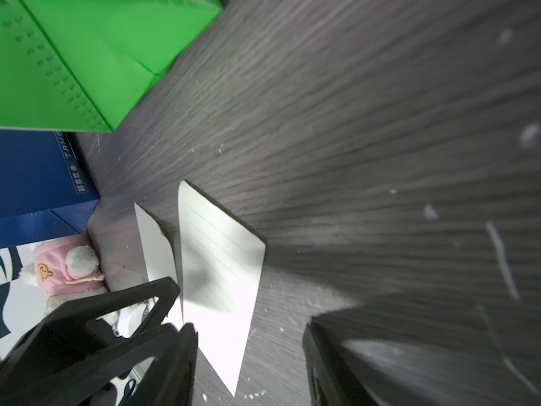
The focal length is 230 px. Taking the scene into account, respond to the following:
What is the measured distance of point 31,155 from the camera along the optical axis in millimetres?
266

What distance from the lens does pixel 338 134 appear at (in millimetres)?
69

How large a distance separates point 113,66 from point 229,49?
61 millimetres

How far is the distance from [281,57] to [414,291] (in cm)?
7.6

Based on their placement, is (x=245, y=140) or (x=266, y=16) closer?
(x=266, y=16)

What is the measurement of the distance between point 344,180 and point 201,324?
16.0cm

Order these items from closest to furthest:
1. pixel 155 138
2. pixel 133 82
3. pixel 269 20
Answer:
pixel 269 20, pixel 133 82, pixel 155 138

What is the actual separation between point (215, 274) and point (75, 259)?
411 mm

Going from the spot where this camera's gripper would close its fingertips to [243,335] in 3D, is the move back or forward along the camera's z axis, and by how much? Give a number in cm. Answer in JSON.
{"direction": "forward", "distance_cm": 4.0}

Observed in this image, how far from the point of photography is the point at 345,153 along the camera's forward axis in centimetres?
6.9

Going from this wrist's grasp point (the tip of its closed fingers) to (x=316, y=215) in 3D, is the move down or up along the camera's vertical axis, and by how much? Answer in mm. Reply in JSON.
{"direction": "up", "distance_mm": 47}

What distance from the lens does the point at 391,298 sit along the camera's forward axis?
0.232 ft

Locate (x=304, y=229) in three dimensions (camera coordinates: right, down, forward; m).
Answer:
(0.012, 0.009, 0.085)

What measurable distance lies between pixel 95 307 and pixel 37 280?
1.544ft

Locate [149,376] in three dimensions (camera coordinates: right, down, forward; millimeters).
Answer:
(-36, 48, 65)

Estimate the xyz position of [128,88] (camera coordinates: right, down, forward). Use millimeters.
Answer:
(-76, -57, 116)

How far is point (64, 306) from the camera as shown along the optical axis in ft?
0.463

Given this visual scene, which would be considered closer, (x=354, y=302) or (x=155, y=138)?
(x=354, y=302)

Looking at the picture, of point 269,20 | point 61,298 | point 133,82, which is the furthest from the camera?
point 61,298

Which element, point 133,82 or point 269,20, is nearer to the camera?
point 269,20

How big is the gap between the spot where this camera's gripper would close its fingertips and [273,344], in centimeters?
2.9

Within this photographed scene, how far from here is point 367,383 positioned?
0.084m

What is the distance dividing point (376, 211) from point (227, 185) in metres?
0.068

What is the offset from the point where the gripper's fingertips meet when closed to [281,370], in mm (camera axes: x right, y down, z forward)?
(11, 30, 23)

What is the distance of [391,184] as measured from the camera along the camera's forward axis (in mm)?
63

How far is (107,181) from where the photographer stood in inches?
10.05

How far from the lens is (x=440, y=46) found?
5.0 centimetres
